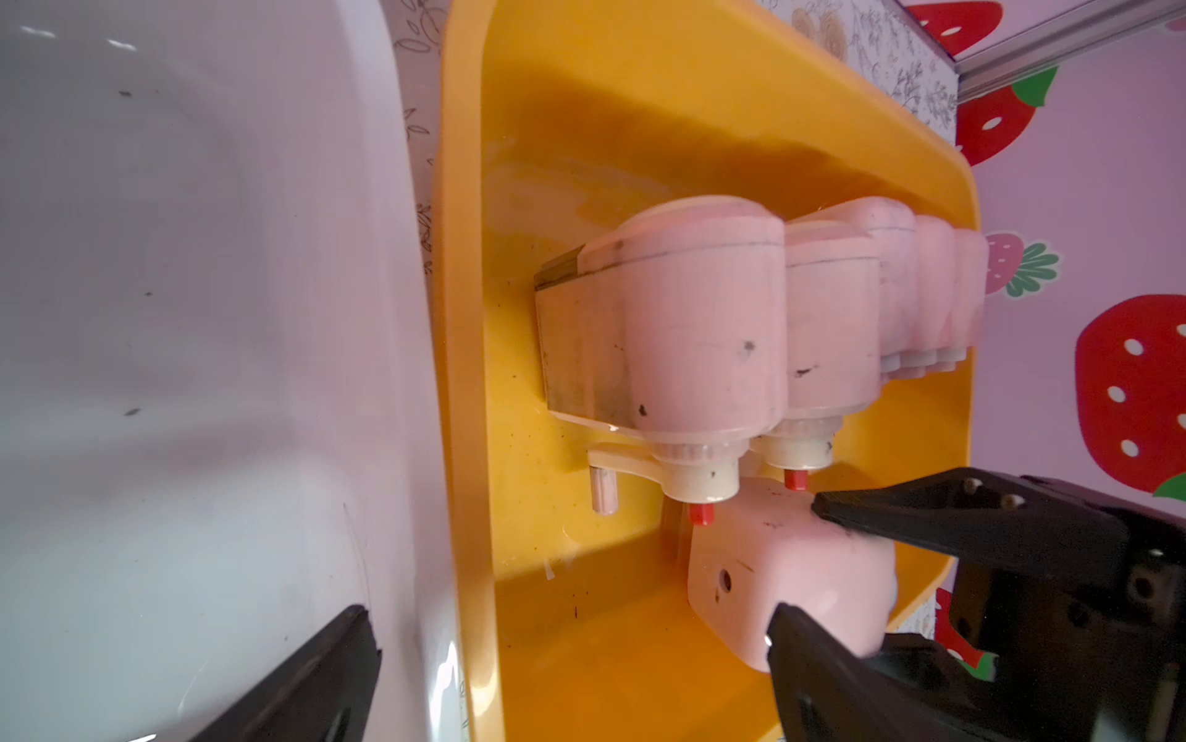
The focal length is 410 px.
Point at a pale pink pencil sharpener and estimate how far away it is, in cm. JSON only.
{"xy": [772, 554], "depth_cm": 16.4}
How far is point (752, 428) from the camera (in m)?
0.122
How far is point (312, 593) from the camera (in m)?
0.133
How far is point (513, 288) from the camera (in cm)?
16.3
